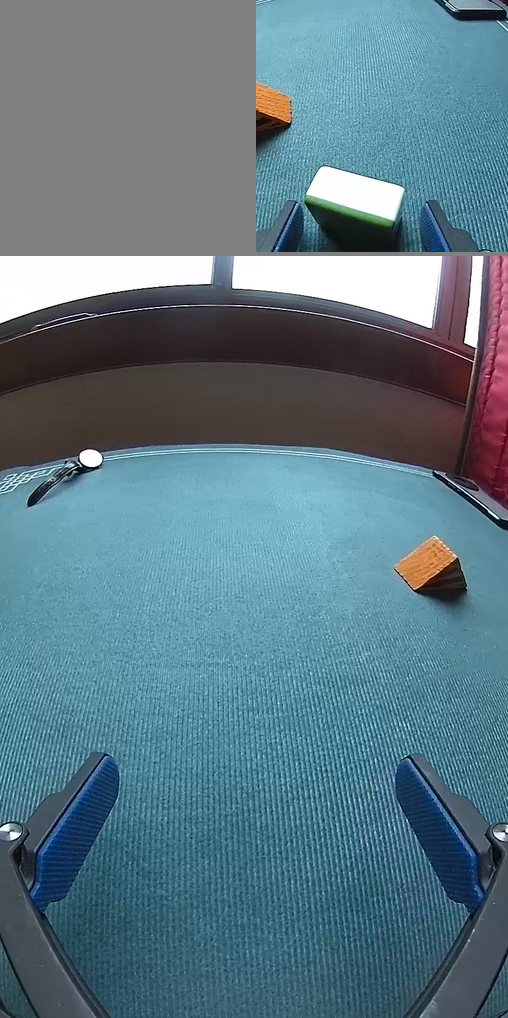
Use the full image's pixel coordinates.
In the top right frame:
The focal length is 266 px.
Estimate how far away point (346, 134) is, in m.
0.17
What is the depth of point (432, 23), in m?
0.26
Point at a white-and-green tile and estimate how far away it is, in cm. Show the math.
Location: (354, 200)
Opposite edges: (306, 193), (400, 217)
Span in pixels = sqrt((400 - 306)**2 + (217 - 193)**2) = 97 px
Real span ~ 4.1 cm
Distance = focal length * real span / span in pixels = 266 * 4.1 / 97 = 11.2 cm
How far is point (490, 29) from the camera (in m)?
0.25
